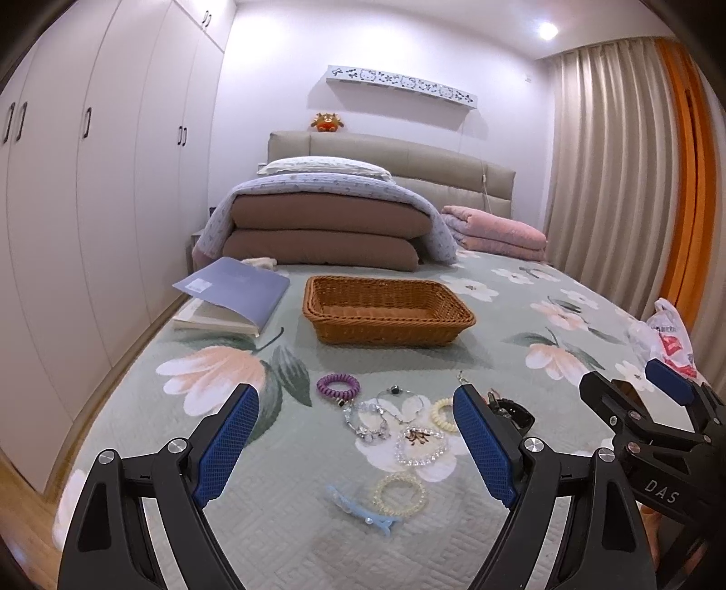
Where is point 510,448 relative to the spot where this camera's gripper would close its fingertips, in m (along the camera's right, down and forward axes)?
(0.049, 0.010, -0.058)

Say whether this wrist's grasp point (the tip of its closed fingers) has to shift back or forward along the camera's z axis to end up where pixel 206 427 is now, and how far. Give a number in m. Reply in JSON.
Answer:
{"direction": "back", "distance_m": 0.050}

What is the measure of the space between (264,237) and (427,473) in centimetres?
75.6

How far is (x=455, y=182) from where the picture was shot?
185.7 cm

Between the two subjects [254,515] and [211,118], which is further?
[211,118]

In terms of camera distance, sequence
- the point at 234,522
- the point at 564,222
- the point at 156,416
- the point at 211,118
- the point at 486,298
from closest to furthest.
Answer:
1. the point at 234,522
2. the point at 156,416
3. the point at 486,298
4. the point at 211,118
5. the point at 564,222

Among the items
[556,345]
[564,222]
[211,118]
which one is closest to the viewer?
[556,345]

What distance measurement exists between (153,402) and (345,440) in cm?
25.3

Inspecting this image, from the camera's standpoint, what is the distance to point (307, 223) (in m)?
0.808

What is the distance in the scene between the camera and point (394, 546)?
17.7cm

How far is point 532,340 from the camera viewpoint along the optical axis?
0.539 meters

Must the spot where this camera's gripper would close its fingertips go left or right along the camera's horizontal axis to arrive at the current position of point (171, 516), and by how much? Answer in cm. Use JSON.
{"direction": "left", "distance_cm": 4.6}

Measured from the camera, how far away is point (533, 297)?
0.829 meters

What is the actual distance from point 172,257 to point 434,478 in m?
1.801

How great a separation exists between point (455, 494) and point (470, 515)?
0.100 feet

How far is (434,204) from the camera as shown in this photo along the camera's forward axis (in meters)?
1.862

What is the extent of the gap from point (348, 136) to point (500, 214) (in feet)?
4.288

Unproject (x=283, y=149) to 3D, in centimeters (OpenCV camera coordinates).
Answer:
(-50.7, -110.9, 165.7)

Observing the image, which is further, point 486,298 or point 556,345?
point 486,298

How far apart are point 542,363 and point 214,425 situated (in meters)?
0.560

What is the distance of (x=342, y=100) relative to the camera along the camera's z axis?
1.681 meters

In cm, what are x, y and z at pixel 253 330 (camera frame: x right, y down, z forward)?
(-17.9, 3.5, 45.9)

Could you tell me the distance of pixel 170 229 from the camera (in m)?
1.393

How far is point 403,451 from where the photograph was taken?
0.279 metres

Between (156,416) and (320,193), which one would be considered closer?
(156,416)

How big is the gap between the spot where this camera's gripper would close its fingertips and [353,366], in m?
0.288

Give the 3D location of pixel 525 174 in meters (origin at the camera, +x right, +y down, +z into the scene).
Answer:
(1.529, -1.238, 1.998)
